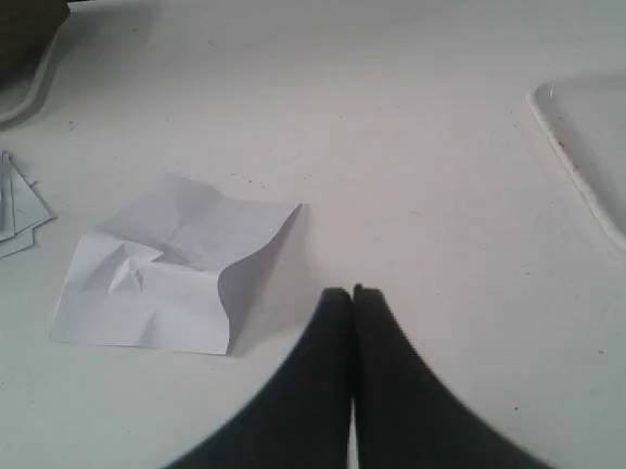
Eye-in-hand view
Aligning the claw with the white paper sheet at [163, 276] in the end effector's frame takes 10.3 cm left and 8.0 cm down.
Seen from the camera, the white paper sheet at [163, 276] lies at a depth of 29.7 cm.
